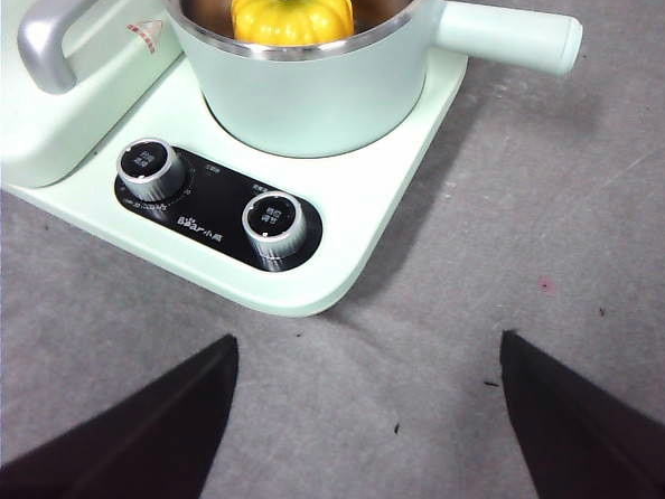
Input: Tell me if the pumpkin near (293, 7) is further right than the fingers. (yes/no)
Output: no
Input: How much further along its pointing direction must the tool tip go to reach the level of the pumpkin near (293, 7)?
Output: The fingertips would draw even with the pumpkin near (293, 7) after a forward move of 0.24 m.
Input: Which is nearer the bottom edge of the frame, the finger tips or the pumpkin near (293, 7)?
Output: The finger tips are nearer the bottom of the frame than the pumpkin near (293, 7).
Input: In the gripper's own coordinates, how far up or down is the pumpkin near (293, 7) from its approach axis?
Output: For the arm to point straight at the pumpkin near (293, 7), its up/down shift in the gripper's own frame is 0.09 m up.
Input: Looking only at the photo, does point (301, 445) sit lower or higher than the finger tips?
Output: In the photo, point (301, 445) appears lower than the finger tips.
